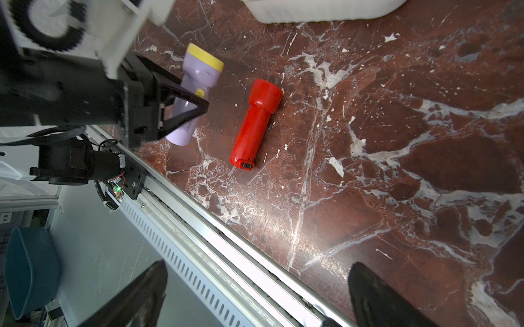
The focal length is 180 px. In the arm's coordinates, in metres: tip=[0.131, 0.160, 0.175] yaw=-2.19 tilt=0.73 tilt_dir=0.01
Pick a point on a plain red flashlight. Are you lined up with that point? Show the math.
Plain red flashlight: at (266, 94)
Going straight down, the gripper lands at: (316, 218)
Gap right in the image ≈ -0.054 m
Gap up in the image ≈ 0.155 m
Image right, in the arm's axes = (cos(yaw), sin(yaw)) = (cos(-2.19), sin(-2.19)) = (-0.580, -0.814)
Image up, in the arm's axes = (-sin(yaw), cos(yaw)) = (0.814, -0.580)
Move = gap right × image right + gap up × image up = -0.054 × (-0.580, -0.814) + 0.155 × (0.814, -0.580) = (0.157, -0.046) m
New position = tip + move = (0.131, 0.160) + (0.157, -0.046) = (0.288, 0.114) m
Length of the move = √(0.157² + (-0.046)²) = 0.164 m
Lined up (within 0.02 m)? 0.164 ≥ 0.02, so no
